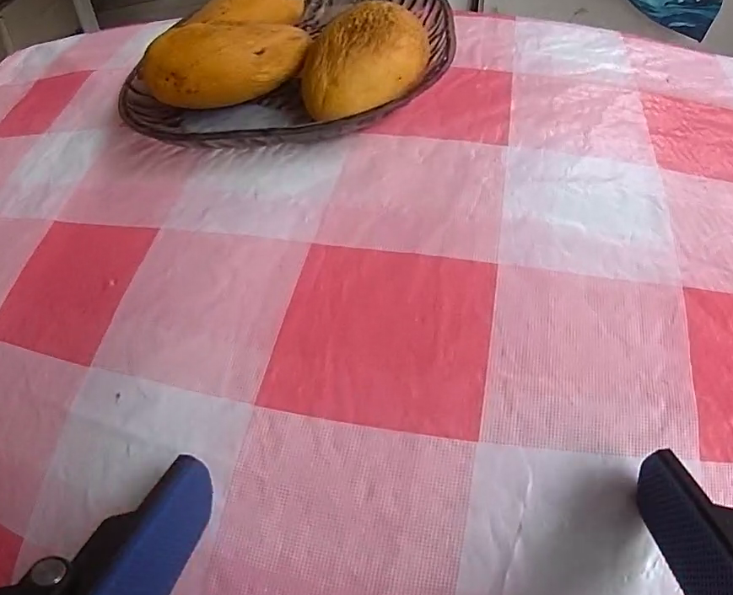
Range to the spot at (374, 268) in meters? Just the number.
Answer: 0.148
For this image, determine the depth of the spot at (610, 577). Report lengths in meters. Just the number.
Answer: 0.090
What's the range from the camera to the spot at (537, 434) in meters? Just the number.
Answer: 0.113
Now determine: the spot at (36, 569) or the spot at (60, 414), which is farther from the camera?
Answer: spot at (60, 414)
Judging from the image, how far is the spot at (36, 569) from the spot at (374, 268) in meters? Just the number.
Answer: 0.114
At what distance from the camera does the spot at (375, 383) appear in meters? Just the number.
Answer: 0.126
